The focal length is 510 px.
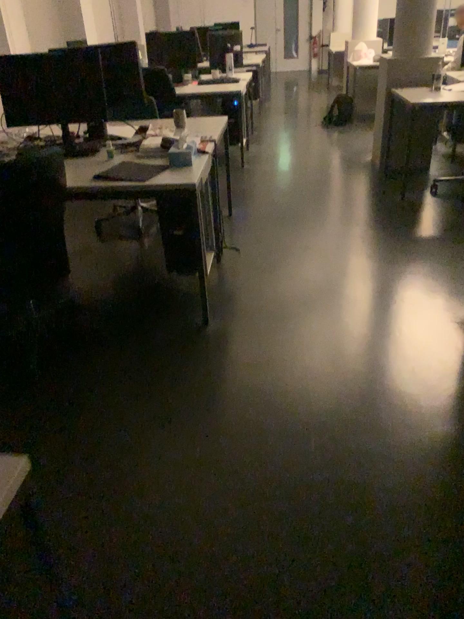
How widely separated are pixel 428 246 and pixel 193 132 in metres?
1.67

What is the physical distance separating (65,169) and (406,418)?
2.00 m

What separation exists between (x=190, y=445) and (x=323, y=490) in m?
0.50

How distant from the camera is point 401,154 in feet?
14.8

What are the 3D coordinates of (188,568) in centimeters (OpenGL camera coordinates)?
(-12, -75, -145)

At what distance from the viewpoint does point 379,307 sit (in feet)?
8.69

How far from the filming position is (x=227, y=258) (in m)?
3.31

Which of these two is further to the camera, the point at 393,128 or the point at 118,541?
the point at 393,128

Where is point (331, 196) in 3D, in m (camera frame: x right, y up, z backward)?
(0.85, 0.91, -4.34)

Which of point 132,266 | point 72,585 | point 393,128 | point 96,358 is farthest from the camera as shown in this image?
point 393,128

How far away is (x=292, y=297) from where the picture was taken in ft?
9.19

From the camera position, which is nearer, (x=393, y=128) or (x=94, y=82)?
(x=94, y=82)

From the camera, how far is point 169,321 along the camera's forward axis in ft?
8.71

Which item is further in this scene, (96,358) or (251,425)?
(96,358)

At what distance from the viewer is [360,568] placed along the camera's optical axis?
1418mm

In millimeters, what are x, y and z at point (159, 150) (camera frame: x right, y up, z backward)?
(-388, 830, -2770)

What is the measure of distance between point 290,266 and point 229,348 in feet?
3.10

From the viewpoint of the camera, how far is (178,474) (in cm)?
175

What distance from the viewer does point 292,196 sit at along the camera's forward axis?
4398mm

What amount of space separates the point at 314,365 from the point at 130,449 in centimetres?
87

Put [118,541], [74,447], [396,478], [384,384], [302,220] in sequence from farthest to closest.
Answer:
[302,220] > [384,384] > [74,447] > [396,478] > [118,541]

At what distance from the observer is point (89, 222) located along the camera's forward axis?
407cm

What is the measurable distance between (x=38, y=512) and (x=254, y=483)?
0.70 meters
